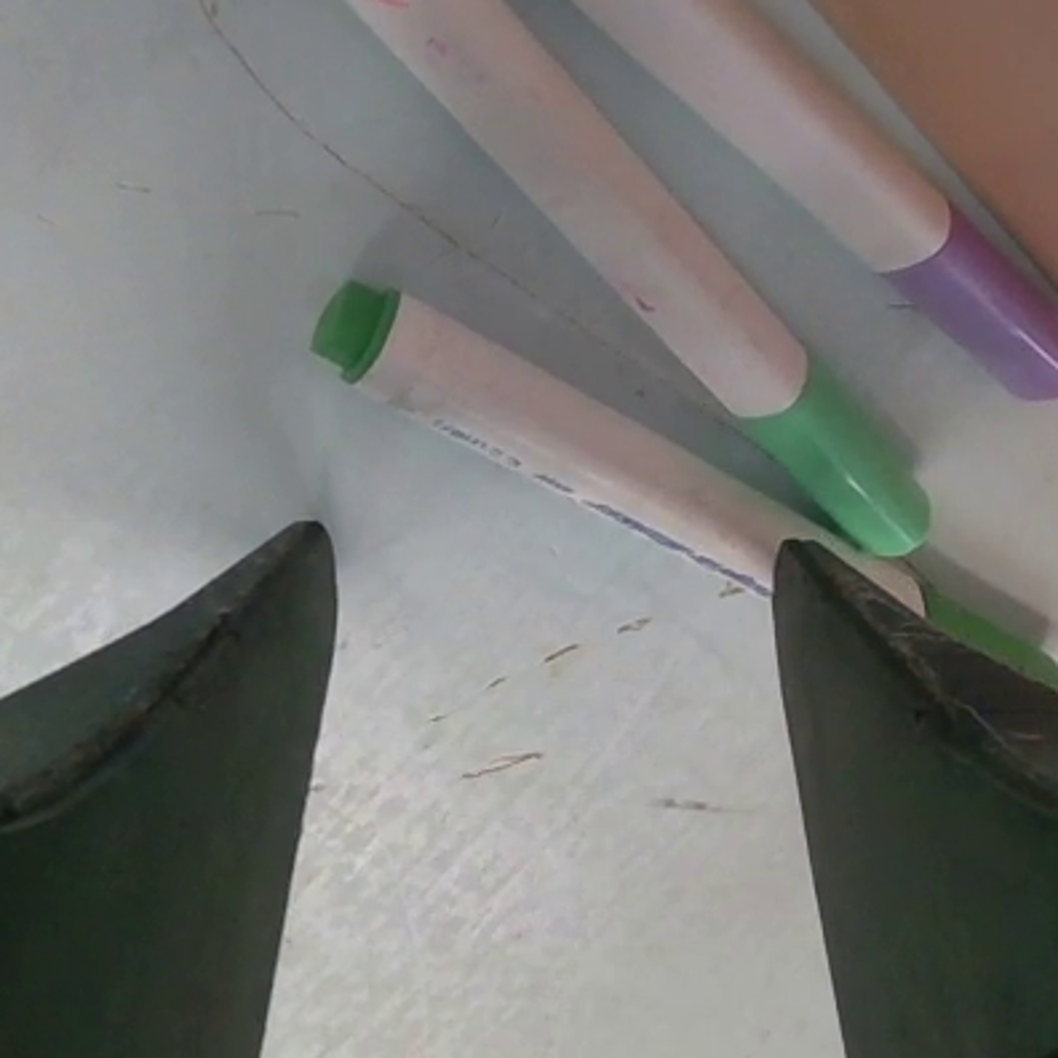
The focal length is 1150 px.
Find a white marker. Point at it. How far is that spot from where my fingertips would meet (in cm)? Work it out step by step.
Where the fingertips would meet: at (546, 569), depth ~ 14.9 cm
White marker: at (407, 354), depth ~ 13.7 cm
Ahead = object depth - fingertip depth = 13.7 - 14.9 = -1.2 cm
Right of the fingertips ~ -1.6 cm
Down from the fingertips ~ -2.7 cm
Straight-line distance = sqrt(ahead**2 + right**2 + down**2) = sqrt((-1.2)**2 + (-1.6)**2 + (-2.7)**2) = 3.4 cm
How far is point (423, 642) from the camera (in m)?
0.16
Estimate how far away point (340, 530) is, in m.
0.15
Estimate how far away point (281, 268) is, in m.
0.14
